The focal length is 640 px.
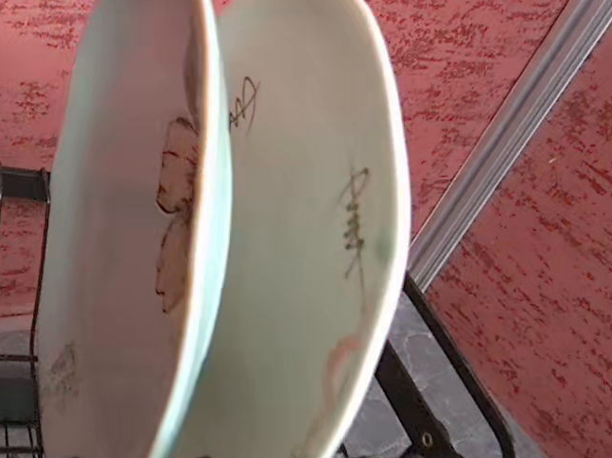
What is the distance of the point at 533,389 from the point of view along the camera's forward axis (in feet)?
2.719

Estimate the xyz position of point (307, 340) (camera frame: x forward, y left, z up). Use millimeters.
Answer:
(197, 2, -31)

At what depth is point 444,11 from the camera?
2.124ft

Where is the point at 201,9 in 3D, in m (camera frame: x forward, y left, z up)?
(0.161, 0.027, 0.051)

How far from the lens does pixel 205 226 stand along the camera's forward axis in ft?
0.478

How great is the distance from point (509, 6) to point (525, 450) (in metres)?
0.411

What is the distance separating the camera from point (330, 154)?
208 millimetres

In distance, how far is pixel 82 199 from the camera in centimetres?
24.4

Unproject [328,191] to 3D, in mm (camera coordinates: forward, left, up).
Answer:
(207, -4, 11)

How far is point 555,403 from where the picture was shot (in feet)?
2.663

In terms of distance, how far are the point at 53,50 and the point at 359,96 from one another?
31.0 cm

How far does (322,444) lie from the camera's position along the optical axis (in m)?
0.182

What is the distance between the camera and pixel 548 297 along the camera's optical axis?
81.3 centimetres

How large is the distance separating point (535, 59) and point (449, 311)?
0.298 meters

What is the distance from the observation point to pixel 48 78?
43.7 cm

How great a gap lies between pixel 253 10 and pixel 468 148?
0.602m
